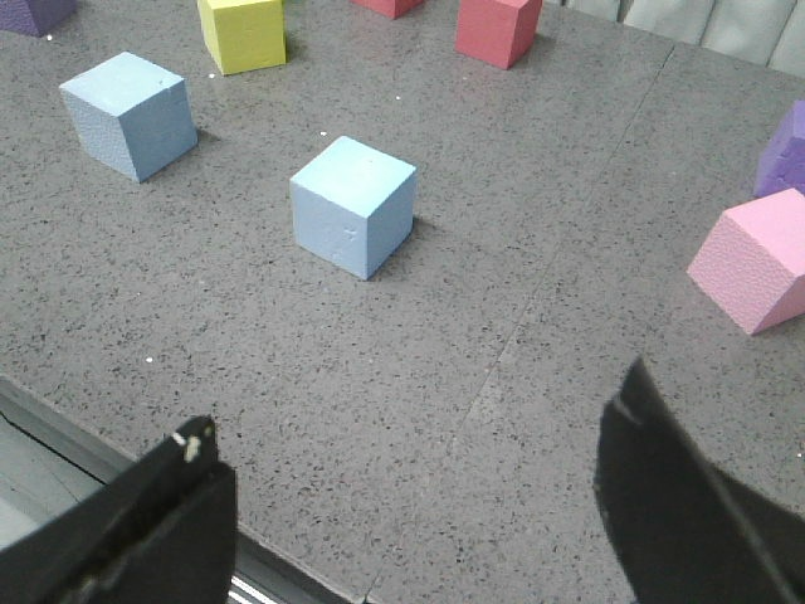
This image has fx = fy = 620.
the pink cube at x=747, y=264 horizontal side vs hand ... right
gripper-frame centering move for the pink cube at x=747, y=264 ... right: 213mm, then down: 53mm
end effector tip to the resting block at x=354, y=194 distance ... 283mm
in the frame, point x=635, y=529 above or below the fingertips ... below
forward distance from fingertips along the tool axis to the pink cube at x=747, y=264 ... 274mm
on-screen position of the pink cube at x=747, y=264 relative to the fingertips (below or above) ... above
